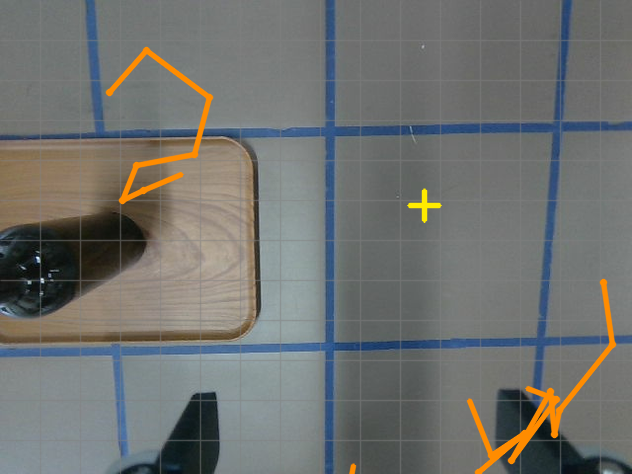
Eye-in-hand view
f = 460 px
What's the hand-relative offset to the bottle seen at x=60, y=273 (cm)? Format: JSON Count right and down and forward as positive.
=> {"right_cm": -20.8, "down_cm": -1.1, "forward_cm": 18.5}
